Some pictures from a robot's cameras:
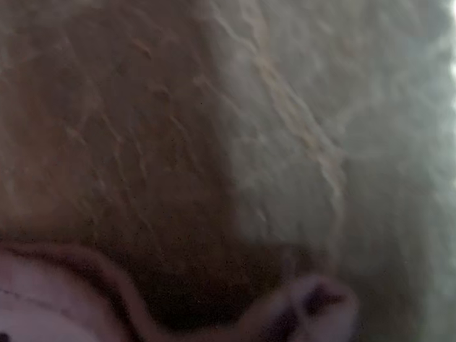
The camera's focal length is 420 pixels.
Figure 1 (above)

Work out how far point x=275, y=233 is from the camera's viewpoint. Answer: 0.091 m.
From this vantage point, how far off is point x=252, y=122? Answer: 0.083 m.
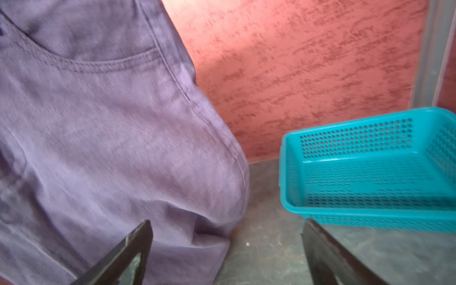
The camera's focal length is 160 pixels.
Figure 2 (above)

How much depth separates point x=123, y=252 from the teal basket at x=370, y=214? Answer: 0.198 m.
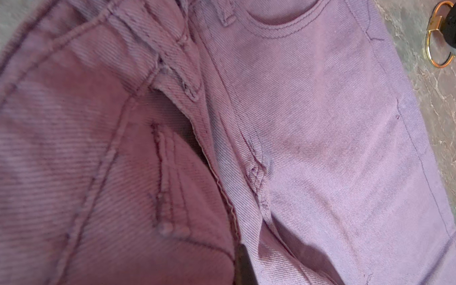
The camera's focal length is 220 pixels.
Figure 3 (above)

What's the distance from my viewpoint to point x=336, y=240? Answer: 0.231 m.
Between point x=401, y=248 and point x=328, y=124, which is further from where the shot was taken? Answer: Point x=401, y=248.
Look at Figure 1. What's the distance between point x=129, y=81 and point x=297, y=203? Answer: 0.041 m.
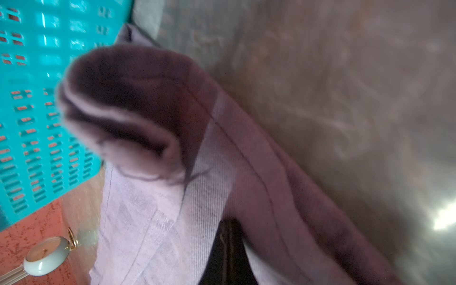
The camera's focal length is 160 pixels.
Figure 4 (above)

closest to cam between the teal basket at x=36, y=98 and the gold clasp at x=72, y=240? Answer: The teal basket.
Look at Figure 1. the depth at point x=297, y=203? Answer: 0.088 m.
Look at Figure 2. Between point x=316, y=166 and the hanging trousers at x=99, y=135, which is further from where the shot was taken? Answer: Point x=316, y=166.
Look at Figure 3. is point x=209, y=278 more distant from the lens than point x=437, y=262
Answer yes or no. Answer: No.
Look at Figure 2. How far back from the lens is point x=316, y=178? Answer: 0.473 m.
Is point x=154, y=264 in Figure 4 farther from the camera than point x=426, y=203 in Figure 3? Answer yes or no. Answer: No.
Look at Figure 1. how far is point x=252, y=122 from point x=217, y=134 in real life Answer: 0.008 m.
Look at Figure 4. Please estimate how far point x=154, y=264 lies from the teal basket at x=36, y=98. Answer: 0.155 m.
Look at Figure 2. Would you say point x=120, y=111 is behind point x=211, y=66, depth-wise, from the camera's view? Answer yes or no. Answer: No.
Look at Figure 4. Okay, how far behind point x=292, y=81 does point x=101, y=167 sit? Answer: 0.149 m.
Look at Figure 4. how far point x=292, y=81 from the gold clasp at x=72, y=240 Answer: 0.740 m.
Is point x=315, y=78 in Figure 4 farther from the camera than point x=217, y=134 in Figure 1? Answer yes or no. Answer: No.
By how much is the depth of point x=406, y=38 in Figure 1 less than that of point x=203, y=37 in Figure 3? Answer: 0.080 m.
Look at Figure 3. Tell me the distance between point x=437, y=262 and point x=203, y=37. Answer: 0.421 m.
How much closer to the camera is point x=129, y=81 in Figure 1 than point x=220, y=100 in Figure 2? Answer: 0.458 m.
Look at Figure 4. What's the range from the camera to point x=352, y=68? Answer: 0.055 m.
